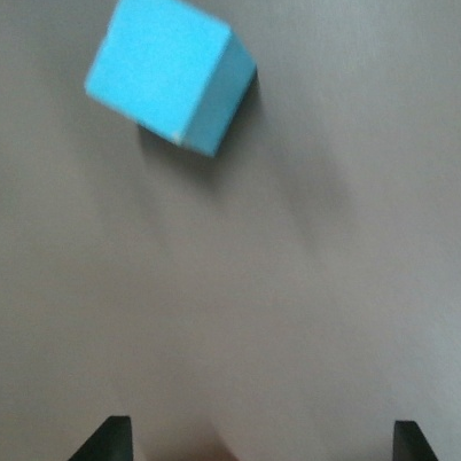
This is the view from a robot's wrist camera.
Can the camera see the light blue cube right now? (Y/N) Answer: Y.
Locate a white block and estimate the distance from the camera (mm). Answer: No white block in view, so I can't say.
